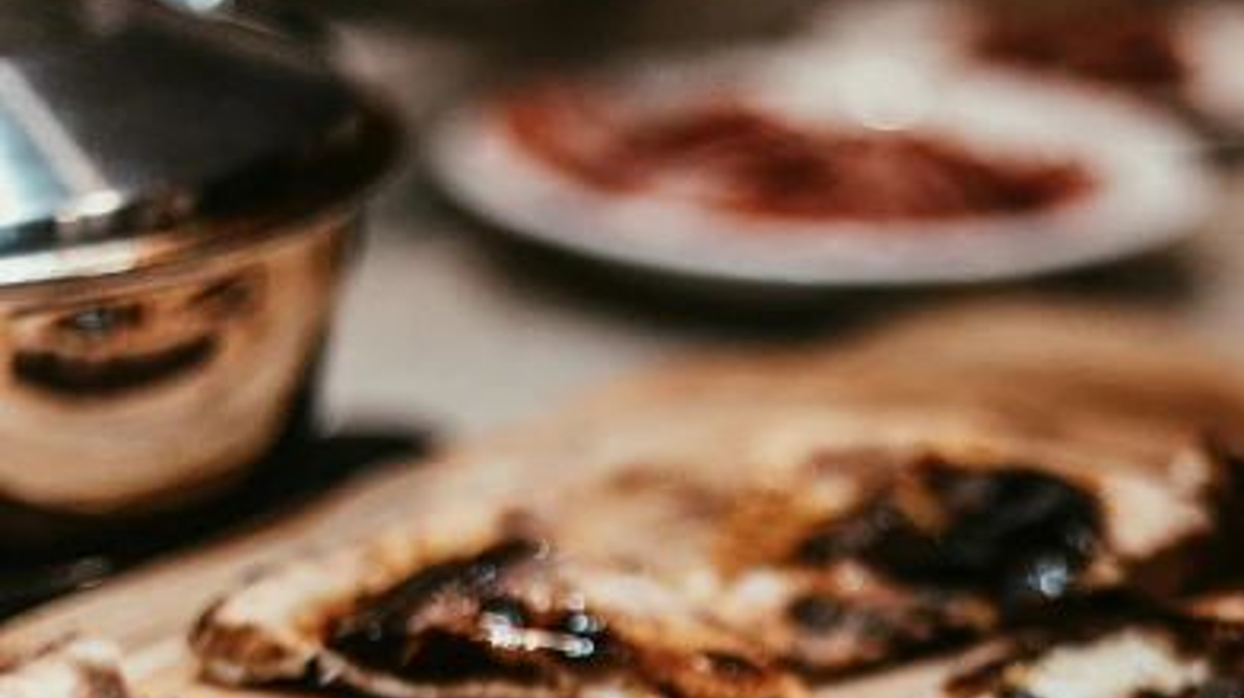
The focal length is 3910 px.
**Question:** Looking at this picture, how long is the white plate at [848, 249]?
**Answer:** About 21.0 centimeters

